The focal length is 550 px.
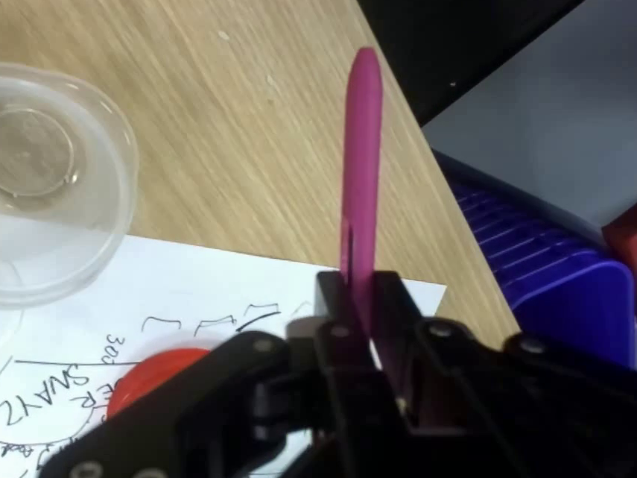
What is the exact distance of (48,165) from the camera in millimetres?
259

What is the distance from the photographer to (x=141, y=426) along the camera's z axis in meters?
0.09

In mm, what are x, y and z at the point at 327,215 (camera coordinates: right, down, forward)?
(5, -14, 332)

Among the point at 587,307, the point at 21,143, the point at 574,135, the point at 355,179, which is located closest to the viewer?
the point at 355,179

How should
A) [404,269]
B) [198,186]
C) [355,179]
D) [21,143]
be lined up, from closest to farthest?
[355,179], [21,143], [198,186], [404,269]

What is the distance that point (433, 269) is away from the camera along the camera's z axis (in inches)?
14.90

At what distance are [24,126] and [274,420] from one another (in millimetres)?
205

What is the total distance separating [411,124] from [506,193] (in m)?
0.72

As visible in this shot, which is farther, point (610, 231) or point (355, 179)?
point (610, 231)

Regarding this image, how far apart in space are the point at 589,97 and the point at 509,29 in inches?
12.83

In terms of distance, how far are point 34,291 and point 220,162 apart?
0.383 ft

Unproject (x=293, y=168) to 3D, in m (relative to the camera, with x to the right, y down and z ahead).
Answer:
(-0.014, -0.040, 0.311)

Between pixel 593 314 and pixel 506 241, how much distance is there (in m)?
0.17

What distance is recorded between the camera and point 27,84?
0.19m

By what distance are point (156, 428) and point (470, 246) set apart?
0.32 metres

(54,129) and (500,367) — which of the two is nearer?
(500,367)

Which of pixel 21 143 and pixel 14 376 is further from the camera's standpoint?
pixel 14 376

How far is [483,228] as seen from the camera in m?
0.93

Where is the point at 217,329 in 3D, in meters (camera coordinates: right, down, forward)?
(-0.064, 0.057, 0.340)

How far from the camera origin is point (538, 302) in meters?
0.99

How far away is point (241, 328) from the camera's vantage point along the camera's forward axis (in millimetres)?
345

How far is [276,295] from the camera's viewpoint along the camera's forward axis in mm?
344

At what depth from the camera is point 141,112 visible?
26.8 cm
